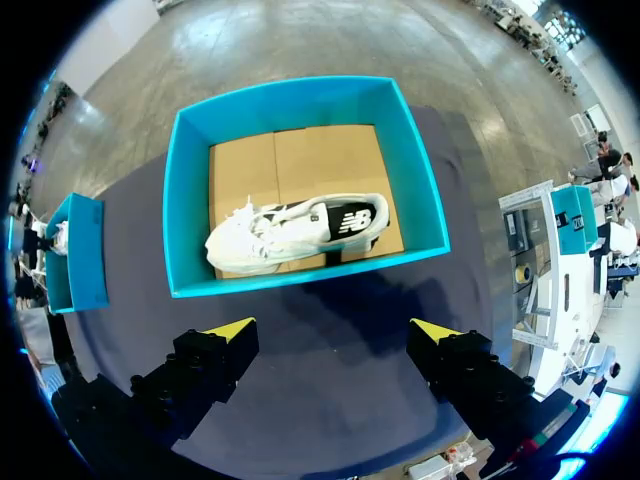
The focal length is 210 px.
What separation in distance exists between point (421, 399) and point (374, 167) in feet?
1.74

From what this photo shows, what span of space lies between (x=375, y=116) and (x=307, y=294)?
373mm

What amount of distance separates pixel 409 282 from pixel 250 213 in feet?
0.99

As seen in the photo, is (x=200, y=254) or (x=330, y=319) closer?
(x=200, y=254)

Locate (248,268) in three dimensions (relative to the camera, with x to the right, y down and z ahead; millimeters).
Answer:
(-126, 33, 292)

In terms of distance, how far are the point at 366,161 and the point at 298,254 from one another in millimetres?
239

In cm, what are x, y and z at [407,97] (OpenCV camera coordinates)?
(58.2, -117.7, 129.4)

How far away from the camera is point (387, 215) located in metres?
0.26

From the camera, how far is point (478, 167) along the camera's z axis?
0.43 m

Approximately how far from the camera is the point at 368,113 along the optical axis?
0.36m

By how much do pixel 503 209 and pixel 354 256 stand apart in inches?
39.92

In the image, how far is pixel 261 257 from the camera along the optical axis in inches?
10.87

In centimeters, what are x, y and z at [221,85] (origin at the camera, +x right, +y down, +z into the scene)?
(-93.4, -133.1, 117.8)

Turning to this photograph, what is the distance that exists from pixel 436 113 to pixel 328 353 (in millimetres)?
620

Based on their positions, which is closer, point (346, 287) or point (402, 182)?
point (402, 182)

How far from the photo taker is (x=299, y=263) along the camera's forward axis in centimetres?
35.8

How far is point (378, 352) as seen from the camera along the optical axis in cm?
36.5

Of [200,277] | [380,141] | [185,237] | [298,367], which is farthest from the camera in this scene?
[380,141]

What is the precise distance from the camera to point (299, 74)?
1236mm

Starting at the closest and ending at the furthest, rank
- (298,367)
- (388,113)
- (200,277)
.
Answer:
(200,277)
(388,113)
(298,367)

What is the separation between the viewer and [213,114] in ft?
0.87

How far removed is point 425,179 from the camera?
0.867ft

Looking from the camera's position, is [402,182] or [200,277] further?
[402,182]
